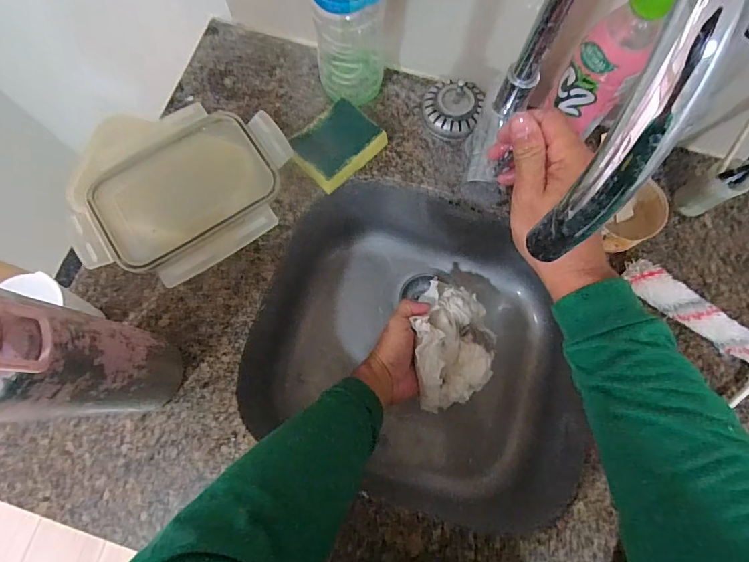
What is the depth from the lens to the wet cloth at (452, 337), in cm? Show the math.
Opposite edges: (435, 278), (448, 408)
True span across the view: about 16.8 cm
Span in pixels = sqrt((448 - 435)^2 + (408 - 278)^2) = 131 px
Focal length: about 410 px
Depth = focal length * true span / span in pixels = 410 * 16.8 / 131 = 52.6 cm
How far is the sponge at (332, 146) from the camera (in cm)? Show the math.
Opposite edges: (304, 171), (368, 117)
True span across the view: about 9.9 cm
Span in pixels = sqrt((368 - 304)^2 + (171 - 117)^2) = 84 px
Depth = focal length * true span / span in pixels = 410 * 9.9 / 84 = 48.3 cm
